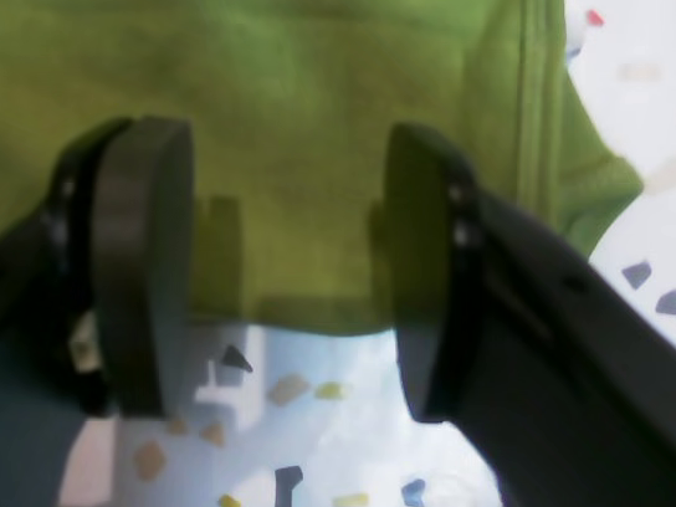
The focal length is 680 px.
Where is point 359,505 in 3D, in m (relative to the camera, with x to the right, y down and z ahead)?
(0.005, 0.066, 0.181)

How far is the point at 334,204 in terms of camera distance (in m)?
0.17

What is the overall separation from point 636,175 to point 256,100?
9.1 cm

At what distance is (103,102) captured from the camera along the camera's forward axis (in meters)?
0.16

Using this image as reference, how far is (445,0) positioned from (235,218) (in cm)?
7.2

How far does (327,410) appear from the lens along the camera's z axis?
0.583 ft

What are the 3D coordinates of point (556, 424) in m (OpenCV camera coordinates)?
(0.023, 0.018, 0.076)

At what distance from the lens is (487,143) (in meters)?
0.17

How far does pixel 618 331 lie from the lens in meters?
0.08

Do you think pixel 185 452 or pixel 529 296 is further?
pixel 185 452

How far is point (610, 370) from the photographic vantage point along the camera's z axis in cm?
7.0

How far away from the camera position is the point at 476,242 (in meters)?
0.09

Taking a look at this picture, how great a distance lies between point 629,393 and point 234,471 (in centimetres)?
13.3

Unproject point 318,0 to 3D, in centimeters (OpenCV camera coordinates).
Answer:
(-0.5, -6.1, 16.2)

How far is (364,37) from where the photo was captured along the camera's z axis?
163 mm

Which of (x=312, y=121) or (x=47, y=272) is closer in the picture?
(x=47, y=272)

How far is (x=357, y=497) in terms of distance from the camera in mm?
181

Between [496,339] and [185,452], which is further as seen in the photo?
[185,452]

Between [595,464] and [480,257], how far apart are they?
0.095ft

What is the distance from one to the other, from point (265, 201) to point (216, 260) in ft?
0.06
